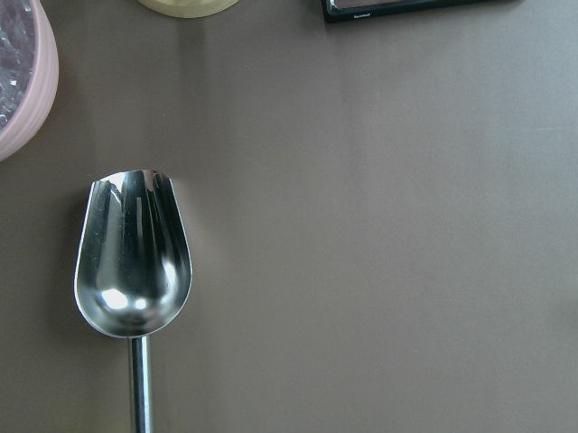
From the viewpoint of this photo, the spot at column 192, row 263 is 38.7 centimeters away.
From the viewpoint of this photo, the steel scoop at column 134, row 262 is 36.5 centimeters away.
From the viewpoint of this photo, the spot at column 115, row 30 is 38.6 centimeters away.
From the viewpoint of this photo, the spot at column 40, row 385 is 37.9 centimeters away.
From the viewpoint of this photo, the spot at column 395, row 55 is 39.7 centimeters away.
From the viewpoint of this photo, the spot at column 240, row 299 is 38.8 centimeters away.
